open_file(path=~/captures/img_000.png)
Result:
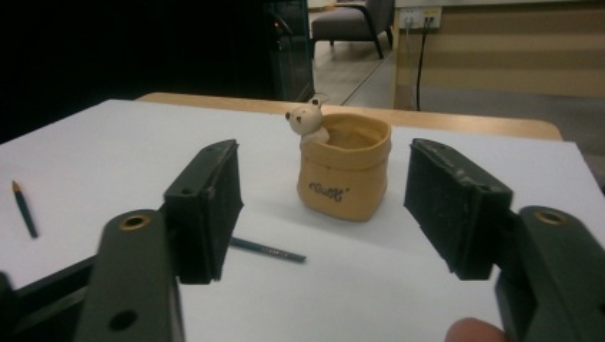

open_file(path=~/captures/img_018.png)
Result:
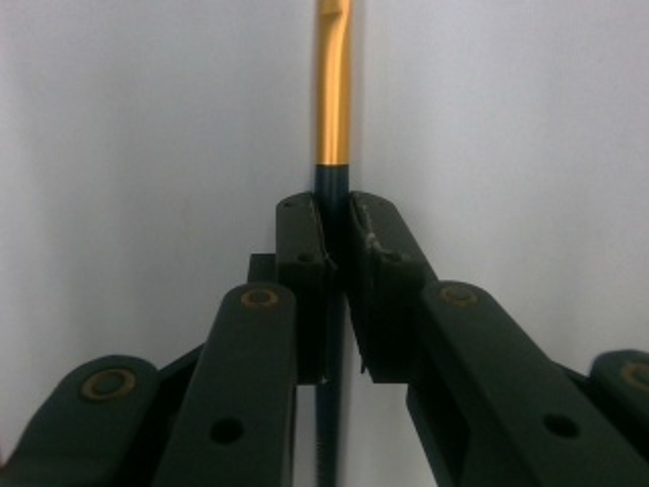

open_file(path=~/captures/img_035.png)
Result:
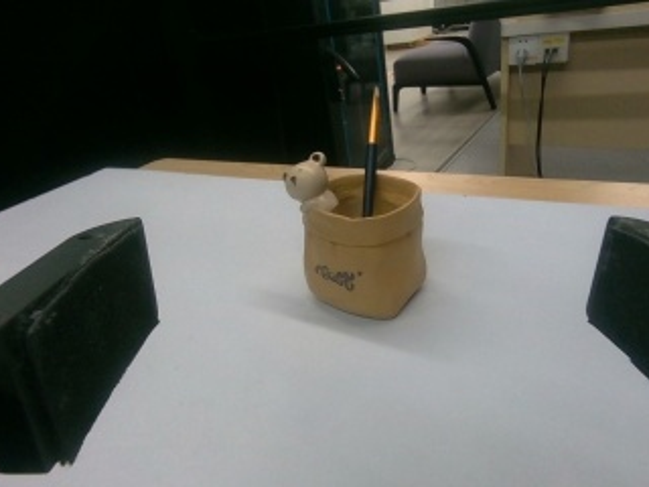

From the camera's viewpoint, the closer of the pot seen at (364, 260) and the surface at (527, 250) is the pot seen at (364, 260).
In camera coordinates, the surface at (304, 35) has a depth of 1305 mm.
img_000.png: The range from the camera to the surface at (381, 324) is 199 mm.
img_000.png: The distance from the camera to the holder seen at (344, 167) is 248 mm.
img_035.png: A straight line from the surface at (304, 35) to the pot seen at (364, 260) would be 1213 mm long.
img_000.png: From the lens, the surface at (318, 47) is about 3982 mm away.
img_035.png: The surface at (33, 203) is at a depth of 643 mm.
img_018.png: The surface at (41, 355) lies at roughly 113 mm from the camera.
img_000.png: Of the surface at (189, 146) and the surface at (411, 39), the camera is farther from the surface at (411, 39).
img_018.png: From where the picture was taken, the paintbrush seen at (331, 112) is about 99 mm away.
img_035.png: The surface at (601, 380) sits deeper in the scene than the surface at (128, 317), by 134 mm.
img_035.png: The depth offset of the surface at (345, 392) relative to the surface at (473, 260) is -88 mm.
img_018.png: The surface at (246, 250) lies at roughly 108 mm from the camera.
